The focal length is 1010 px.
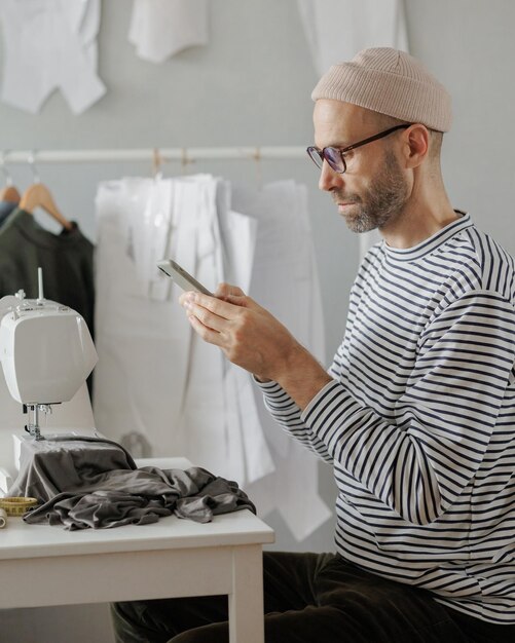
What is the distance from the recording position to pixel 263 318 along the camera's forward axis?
1.65 metres

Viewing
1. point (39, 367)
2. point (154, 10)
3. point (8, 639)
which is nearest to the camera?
point (39, 367)

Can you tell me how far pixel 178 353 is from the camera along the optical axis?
271cm

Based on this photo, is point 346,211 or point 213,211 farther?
point 213,211

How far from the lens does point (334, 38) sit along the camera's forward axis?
10.1 ft

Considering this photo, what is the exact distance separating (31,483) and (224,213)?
48.6 inches

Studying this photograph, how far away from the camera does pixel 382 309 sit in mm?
1863

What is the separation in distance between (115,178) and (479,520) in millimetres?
1870

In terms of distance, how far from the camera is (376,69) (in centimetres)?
180

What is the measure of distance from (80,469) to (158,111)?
177cm

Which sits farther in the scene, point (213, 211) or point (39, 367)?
point (213, 211)

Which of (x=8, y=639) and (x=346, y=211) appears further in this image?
(x=8, y=639)

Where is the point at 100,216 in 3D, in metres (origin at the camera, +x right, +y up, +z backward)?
(-0.42, 0.28, -2.71)

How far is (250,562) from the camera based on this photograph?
1446 mm

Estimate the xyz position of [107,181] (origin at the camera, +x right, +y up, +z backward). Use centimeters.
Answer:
(-46, 43, -312)

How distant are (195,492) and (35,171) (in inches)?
67.2

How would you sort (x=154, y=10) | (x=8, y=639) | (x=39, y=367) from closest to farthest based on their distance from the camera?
(x=39, y=367), (x=8, y=639), (x=154, y=10)

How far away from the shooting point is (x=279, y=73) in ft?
10.6

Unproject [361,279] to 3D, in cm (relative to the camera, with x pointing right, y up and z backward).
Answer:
(21, 9, -206)

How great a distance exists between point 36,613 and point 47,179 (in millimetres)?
1311

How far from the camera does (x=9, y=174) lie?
3074 mm

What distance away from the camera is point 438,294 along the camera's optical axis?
1.72 meters

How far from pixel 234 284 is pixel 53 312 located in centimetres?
109
